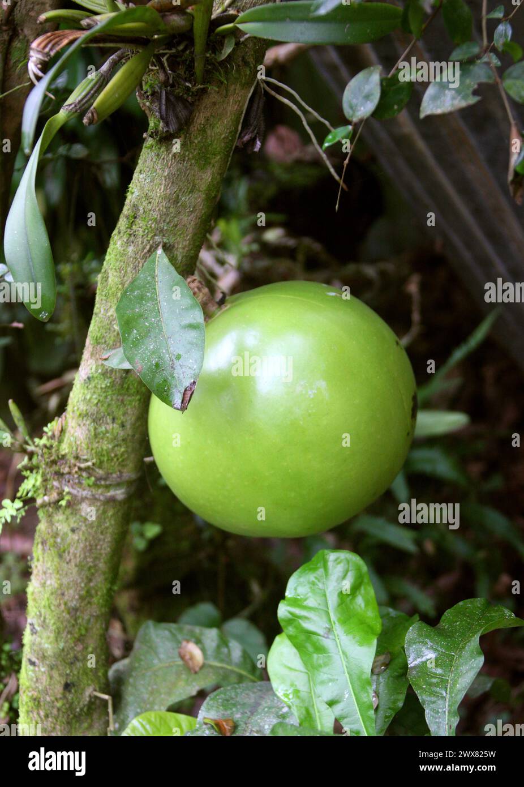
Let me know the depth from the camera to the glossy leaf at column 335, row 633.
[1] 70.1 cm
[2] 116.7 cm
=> [1] 70.1 cm
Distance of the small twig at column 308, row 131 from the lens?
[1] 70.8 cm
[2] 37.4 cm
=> [1] 70.8 cm
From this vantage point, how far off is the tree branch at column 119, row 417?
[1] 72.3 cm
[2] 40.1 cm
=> [1] 72.3 cm
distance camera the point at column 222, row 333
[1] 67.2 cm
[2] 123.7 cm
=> [1] 67.2 cm
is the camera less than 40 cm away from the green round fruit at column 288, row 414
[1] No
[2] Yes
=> [1] No
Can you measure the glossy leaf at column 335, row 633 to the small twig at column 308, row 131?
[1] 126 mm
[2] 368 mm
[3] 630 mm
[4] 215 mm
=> [2] 368 mm
